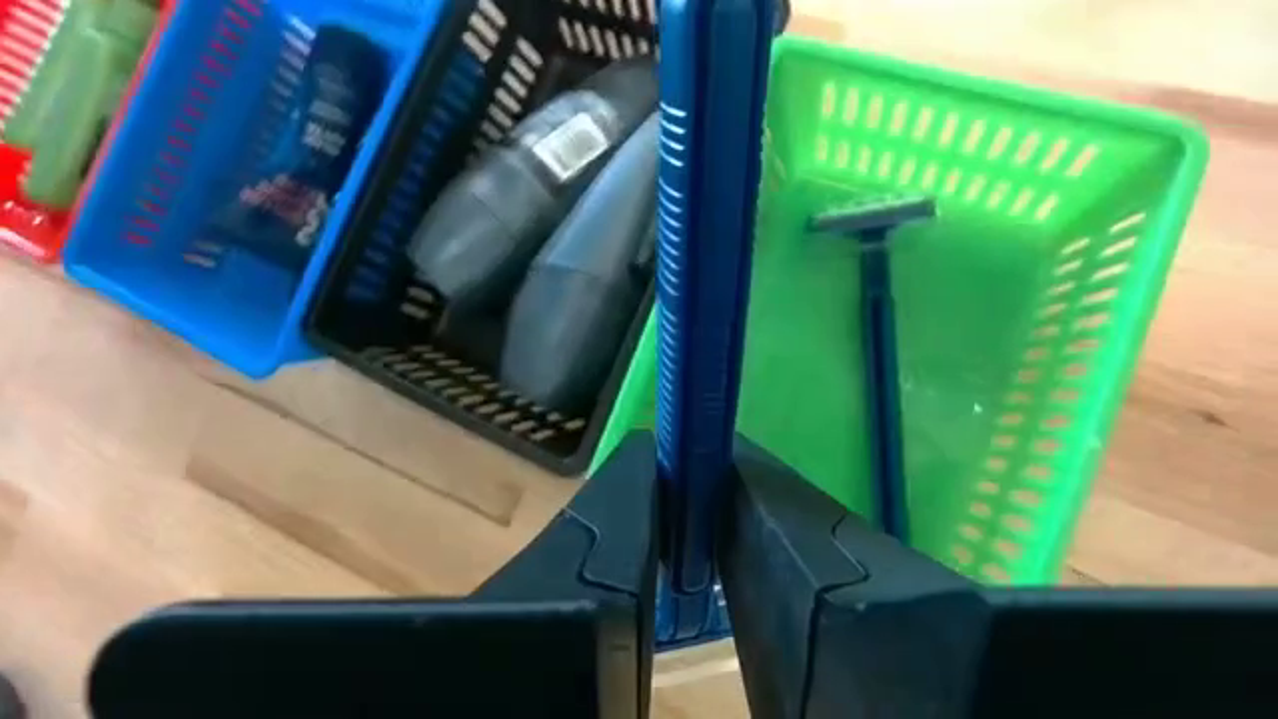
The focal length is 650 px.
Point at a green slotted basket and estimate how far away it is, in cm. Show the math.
Position in the image: (1063, 176)
Endpoints: (908, 495), (994, 82)
Size in pixels = sqrt((994 - 908)^2 + (495 - 82)^2) = 422 px
Physical size: about 12.3 cm
Depth = focal length * physical size / size in pixels = 650 * 12.3 / 422 = 18.9 cm
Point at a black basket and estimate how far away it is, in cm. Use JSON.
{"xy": [516, 48], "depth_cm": 24.6}
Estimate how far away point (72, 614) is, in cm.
29.5
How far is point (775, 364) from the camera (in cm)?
22.6
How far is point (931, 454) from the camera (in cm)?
20.9
